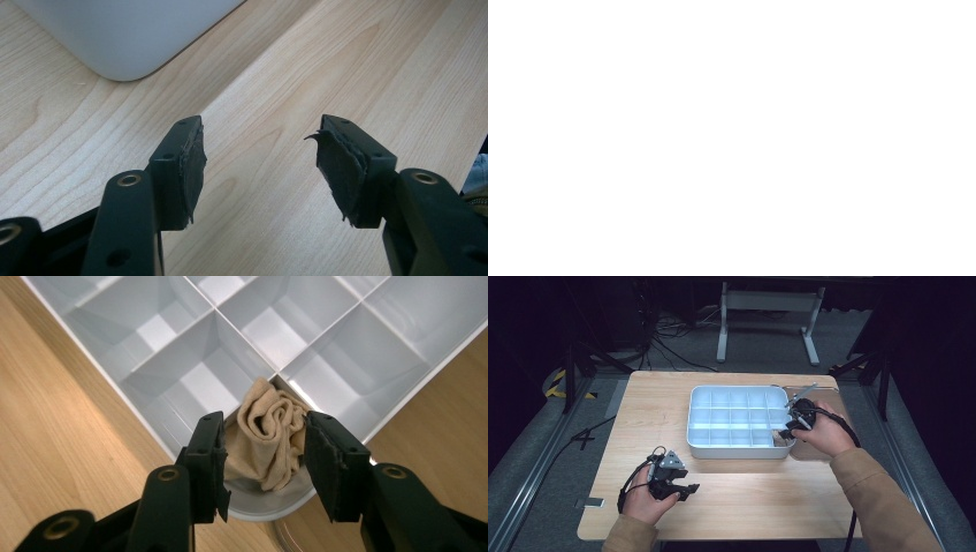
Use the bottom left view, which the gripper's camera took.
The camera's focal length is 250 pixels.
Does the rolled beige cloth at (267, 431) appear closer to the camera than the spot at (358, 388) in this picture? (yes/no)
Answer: yes
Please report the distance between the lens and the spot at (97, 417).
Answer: about 21.1 cm
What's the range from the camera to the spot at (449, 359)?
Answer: about 14.0 cm
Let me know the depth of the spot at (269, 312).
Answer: about 22.7 cm
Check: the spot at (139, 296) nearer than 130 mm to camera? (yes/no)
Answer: no
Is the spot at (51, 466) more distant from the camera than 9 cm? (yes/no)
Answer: yes
